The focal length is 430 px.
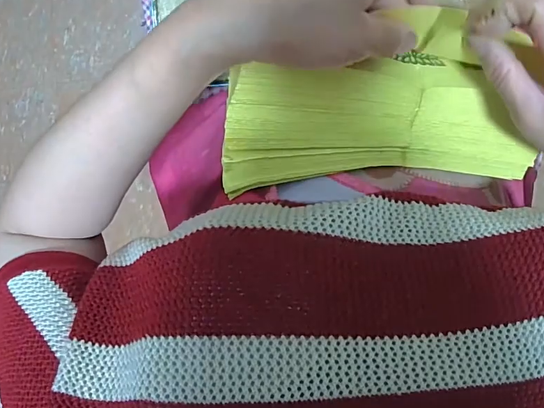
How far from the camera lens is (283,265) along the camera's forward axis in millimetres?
195

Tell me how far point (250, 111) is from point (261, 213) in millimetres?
67

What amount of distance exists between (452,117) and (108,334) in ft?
0.769

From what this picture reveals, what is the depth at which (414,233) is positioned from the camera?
21.3 cm

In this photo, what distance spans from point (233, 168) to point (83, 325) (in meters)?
0.129

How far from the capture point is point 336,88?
0.242m

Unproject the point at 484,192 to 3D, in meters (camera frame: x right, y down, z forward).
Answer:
(0.149, -0.006, 0.274)

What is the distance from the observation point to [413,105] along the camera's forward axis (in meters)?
0.244

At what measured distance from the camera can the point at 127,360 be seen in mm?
185

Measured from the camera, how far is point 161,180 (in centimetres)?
41.1

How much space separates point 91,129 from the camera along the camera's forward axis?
0.711 ft

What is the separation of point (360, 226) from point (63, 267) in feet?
0.585

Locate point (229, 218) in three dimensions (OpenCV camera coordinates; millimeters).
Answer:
(-21, 7, 209)

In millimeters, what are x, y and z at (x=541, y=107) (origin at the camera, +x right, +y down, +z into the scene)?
(142, -49, 188)

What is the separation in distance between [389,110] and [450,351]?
0.468 feet

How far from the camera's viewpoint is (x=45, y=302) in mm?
218

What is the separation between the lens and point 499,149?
10.05 inches
